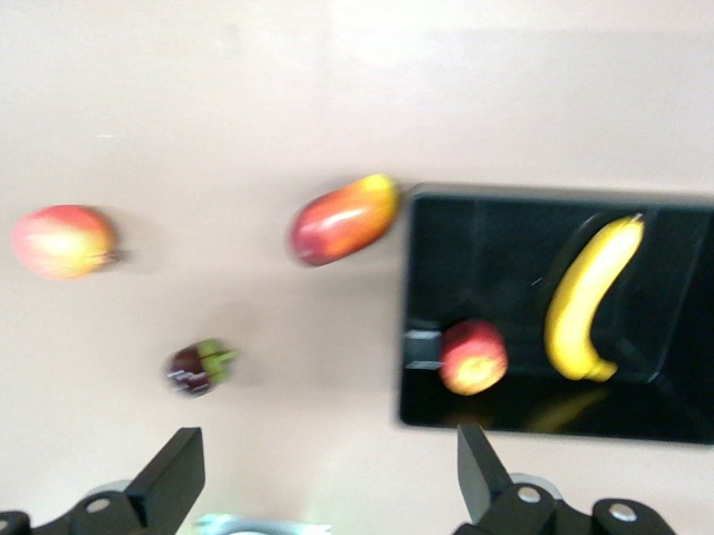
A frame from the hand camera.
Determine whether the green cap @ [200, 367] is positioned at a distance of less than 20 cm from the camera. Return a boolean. false
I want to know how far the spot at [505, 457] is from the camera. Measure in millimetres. 572 mm.
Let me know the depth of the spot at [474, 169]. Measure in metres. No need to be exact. That's 0.43 m.
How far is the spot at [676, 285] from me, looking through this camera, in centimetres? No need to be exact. It's 46 cm away.
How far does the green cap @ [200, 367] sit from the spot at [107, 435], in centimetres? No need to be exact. Roughly 24 cm in a straight line.
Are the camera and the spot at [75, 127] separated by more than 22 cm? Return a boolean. true
